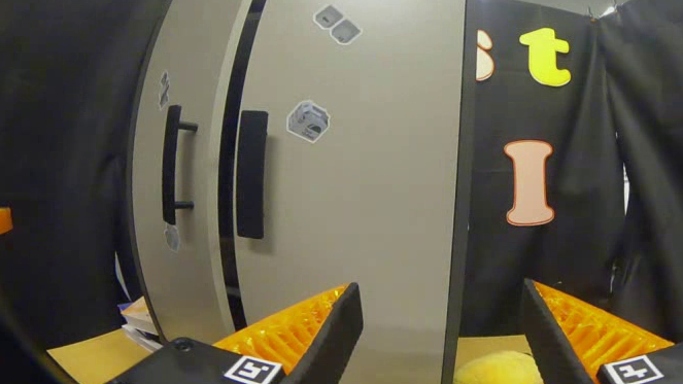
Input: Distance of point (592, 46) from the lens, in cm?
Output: It's about 83.2 centimetres away.
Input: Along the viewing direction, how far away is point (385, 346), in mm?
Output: 373 millimetres from the camera.
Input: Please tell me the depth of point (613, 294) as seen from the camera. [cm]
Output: Maybe 75.5 centimetres.
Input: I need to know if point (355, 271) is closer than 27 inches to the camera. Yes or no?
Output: yes
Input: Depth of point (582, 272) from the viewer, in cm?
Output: About 81.9 centimetres from the camera.
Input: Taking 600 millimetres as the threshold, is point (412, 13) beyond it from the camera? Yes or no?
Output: no
